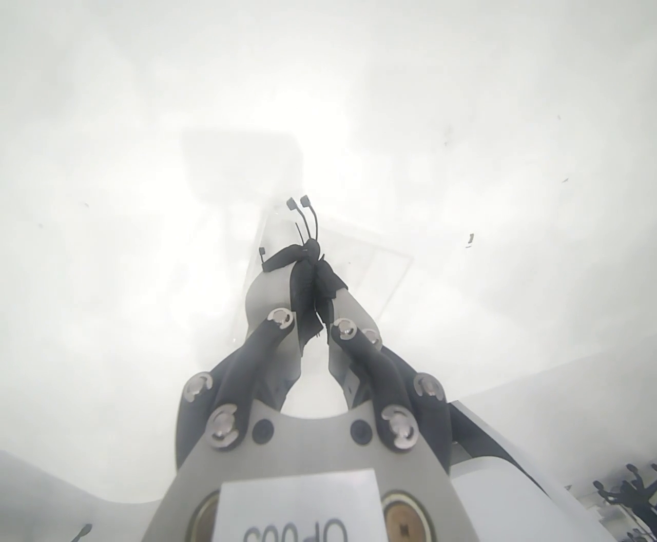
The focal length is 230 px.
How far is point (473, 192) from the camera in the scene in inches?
6.64

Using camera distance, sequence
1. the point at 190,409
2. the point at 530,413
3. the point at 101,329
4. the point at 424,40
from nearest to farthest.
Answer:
the point at 190,409
the point at 424,40
the point at 101,329
the point at 530,413

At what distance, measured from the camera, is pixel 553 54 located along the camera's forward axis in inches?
5.43

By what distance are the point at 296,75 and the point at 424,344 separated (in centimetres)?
24.3

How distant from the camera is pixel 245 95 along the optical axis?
5.10 inches

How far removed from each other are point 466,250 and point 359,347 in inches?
6.26

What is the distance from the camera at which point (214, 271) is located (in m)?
0.172

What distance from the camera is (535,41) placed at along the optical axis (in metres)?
0.134

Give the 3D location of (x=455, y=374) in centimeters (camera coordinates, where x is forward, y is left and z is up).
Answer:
(25.7, -15.7, -11.8)

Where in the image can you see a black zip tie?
(306, 201)

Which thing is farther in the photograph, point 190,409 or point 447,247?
point 447,247

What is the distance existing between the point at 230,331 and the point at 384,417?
16.5 cm

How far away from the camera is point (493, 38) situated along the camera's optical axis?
0.131m

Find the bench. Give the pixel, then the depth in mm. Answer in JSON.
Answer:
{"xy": [461, 128], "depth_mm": 149}

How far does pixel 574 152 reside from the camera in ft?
0.539

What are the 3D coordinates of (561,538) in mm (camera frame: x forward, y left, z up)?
(219, -235, -259)

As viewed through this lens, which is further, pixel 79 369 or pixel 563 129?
pixel 79 369

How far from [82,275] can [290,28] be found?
20.4 cm

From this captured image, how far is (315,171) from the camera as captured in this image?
0.493ft
